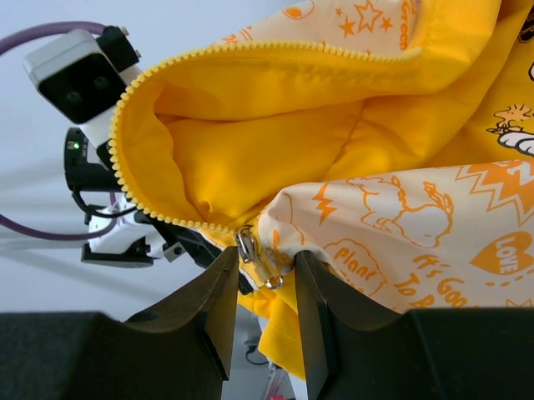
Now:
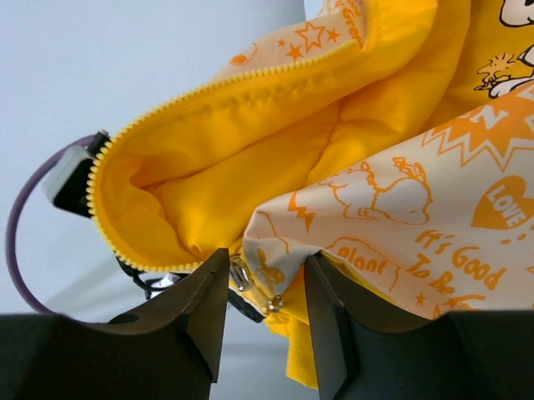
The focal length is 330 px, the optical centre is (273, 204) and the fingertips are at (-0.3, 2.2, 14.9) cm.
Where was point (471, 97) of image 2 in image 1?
[482, 136]
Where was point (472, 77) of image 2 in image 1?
[488, 117]
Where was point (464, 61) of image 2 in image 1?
[485, 99]
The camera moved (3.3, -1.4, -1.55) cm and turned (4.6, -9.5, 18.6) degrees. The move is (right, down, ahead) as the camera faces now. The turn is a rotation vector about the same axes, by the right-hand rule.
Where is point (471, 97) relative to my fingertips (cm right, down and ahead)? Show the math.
Match in image 1: (482, 136)
Lens distortion: small
With the camera's turn undone = (482, 136) rotated by (-4.6, 9.5, -18.6) degrees = (528, 78)
Disparity in x = 528 − 471 = 57 px
Pixels from centre = 528 − 273 = 255 px
Depth = (focal length × move right − pixels from centre × move ahead) ÷ disparity = (330 × 3.3 − 255 × (-1.55)) ÷ 57 = (1089 − (-395.25)) ÷ 57 = 1484.25 ÷ 57 = 26.0 cm
Right of the camera ≈ 15.9 cm
Down from the camera ≈ -8.6 cm
From the fingertips = (right, down, depth) − fingertips = (15.9, -8.6, 26.0) − (-0.3, 2.2, 14.9) = (16.2, -10.8, 11.1) cm
Between the fingers? no
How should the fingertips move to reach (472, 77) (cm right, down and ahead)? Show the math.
Match in image 1: (488, 117)
Lens distortion: small
With the camera's turn undone = (488, 117) rotated by (-4.6, 9.5, -18.6) degrees = (526, 57)
Disparity in x = 526 − 472 = 54 px
Pixels from centre = 526 − 273 = 253 px
Depth = (focal length × move right − pixels from centre × move ahead) ÷ disparity = (330 × 3.3 − 253 × (-1.55)) ÷ 54 = (1089 − (-392.15)) ÷ 54 = 1481.15 ÷ 54 = 27.4 cm
Right of the camera ≈ 16.8 cm
Down from the camera ≈ -10.7 cm
From the fingertips = (right, down, depth) − fingertips = (16.8, -10.7, 27.4) − (-0.3, 2.2, 14.9) = (17.1, -12.9, 12.5) cm
Between the fingers? no
